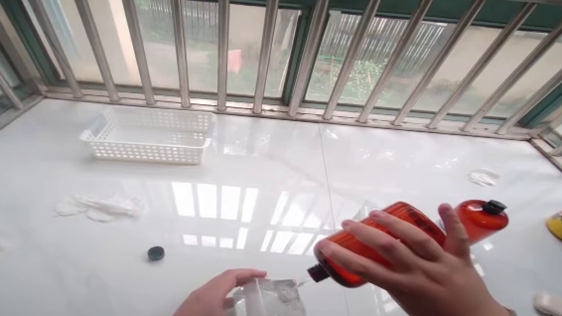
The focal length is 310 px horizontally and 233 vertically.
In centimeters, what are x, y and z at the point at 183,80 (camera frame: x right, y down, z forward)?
(-25.0, -25.7, 76.3)

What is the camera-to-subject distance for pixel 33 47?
0.757 metres

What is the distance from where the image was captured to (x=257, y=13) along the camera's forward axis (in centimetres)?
454.6

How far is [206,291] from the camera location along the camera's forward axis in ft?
1.150

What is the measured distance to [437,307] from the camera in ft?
0.919

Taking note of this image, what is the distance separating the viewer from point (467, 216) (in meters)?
0.509

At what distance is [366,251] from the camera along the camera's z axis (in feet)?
0.983

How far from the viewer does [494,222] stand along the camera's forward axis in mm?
502

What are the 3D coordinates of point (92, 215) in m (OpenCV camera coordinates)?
(-0.343, 0.137, 0.520)

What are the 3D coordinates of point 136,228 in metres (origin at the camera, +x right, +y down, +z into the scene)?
(-0.261, 0.168, 0.521)

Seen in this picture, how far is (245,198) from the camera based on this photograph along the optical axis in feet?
4.295

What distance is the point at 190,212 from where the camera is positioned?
1.376 m
